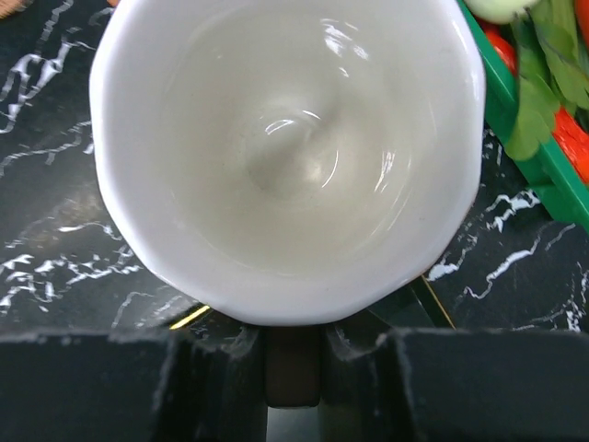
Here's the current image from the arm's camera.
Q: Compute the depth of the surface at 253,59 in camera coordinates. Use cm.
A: 10.3 centimetres
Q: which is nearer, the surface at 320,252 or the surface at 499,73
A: The surface at 320,252
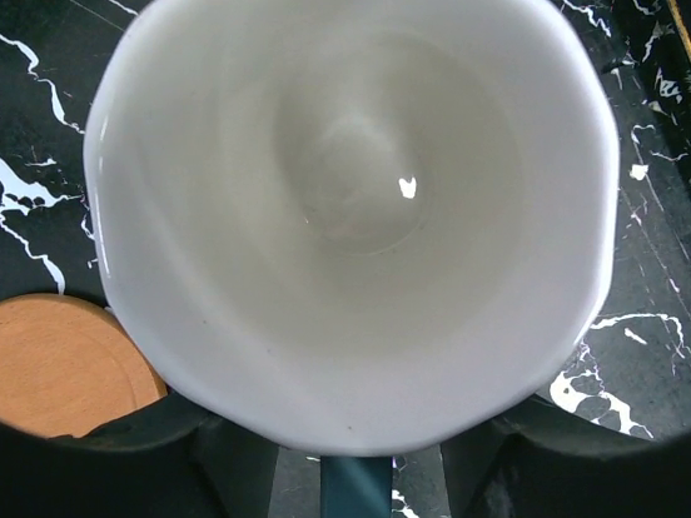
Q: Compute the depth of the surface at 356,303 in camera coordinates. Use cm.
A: 10.2 centimetres
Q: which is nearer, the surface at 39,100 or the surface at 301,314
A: The surface at 301,314
